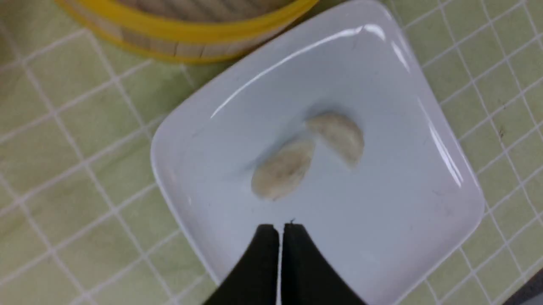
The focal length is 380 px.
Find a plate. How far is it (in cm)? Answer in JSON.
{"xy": [389, 213], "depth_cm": 34.8}
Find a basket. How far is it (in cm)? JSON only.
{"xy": [187, 31], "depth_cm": 23.7}
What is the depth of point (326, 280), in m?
0.083
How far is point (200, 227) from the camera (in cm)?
29.2
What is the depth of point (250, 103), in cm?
30.9
